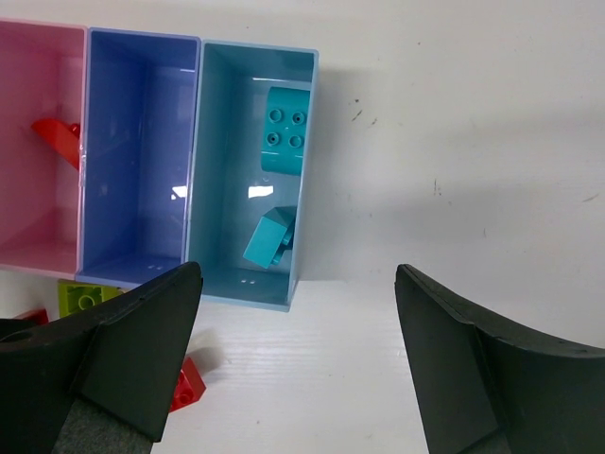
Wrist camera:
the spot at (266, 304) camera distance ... 24cm.
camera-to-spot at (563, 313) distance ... 31cm.
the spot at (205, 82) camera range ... 24cm.
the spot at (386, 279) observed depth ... 31cm.
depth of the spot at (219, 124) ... 28cm.
